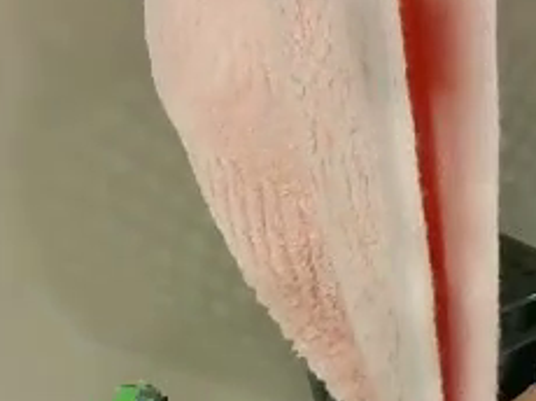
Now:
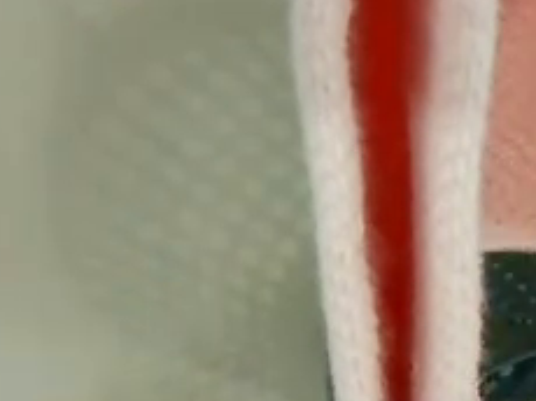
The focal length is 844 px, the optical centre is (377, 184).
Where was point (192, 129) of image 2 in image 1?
[162, 140]
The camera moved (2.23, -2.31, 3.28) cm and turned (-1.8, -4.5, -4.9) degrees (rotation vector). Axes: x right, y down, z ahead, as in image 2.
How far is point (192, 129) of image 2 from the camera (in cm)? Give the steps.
Same point in image 1: (162, 140)
Lens distortion: small
Corrected for the turn = (162, 140) rotated by (1.8, 4.5, 4.9) degrees = (236, 99)
Disparity in x = 236 - 192 = 44 px
Pixels from centre = 236 - 377 = -141 px
Depth = (focal length * move right - pixels from centre * move ahead) / disparity = (844 * 2.23 - (-141) * 3.28) / 44 = (1882.12 - (-462.48)) / 44 = 2344.6 / 44 = 53.3 cm
